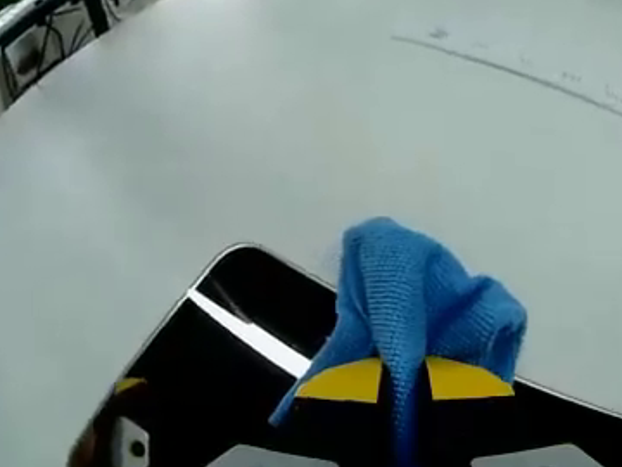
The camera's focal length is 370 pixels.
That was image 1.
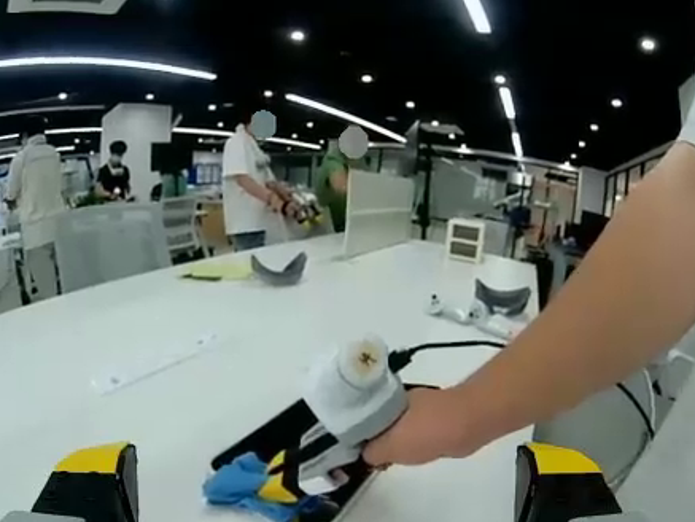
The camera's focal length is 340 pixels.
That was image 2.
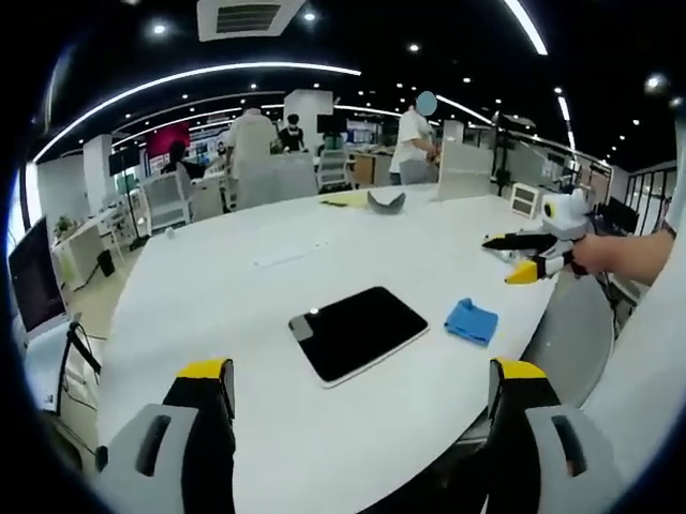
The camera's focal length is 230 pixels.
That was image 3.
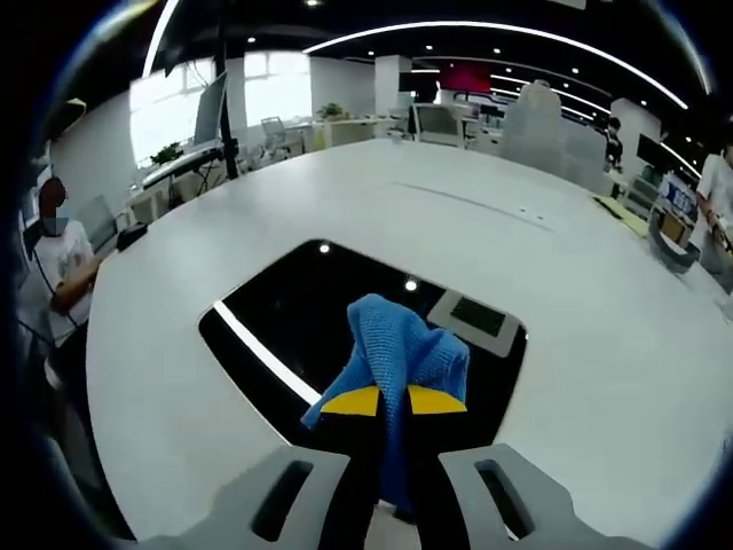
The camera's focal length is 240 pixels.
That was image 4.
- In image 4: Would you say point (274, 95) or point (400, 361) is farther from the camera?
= point (274, 95)
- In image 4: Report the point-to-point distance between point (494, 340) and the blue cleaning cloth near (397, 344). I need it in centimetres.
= 8
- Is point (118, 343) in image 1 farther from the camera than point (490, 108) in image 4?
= Nope
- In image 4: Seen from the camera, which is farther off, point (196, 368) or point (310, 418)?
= point (196, 368)
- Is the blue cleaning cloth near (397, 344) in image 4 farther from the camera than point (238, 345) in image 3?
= Nope
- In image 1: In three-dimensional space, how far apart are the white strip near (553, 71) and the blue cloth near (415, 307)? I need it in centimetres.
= 26
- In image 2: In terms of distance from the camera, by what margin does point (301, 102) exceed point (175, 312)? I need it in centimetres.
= 457
